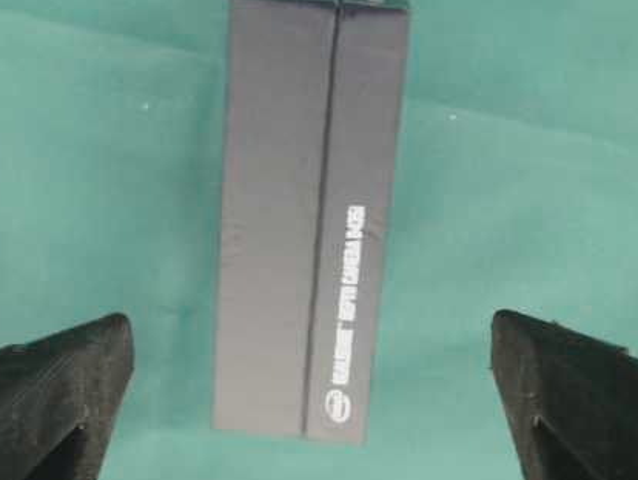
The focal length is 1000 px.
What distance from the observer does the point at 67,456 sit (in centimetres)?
13.7

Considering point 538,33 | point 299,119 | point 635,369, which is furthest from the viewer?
point 538,33

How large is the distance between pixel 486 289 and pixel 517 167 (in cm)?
5.2

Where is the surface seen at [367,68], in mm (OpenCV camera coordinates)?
(14, -49, 292)

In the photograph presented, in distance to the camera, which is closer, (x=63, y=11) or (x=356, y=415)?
(x=356, y=415)

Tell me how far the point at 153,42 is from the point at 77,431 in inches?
10.08

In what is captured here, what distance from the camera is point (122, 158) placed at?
396 millimetres

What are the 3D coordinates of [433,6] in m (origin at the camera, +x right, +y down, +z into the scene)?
(0.042, -0.085, 0.373)

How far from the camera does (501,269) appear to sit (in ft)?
1.329

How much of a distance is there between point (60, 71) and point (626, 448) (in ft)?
1.039

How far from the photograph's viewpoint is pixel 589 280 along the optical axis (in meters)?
0.405

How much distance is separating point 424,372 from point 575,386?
0.297 m

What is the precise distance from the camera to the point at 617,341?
414 millimetres

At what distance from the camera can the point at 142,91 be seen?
38.7cm

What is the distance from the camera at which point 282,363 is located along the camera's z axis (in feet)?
1.055

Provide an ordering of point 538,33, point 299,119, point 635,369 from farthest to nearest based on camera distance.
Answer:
point 538,33, point 299,119, point 635,369

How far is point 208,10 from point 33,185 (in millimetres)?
100

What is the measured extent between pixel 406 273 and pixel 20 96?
0.547ft

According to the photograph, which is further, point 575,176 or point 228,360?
point 575,176

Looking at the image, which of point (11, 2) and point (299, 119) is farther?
point (11, 2)

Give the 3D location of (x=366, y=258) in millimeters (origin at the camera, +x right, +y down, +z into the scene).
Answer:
(15, 6, 309)

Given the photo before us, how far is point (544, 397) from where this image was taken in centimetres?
14.4

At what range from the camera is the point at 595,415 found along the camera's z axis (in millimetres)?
122
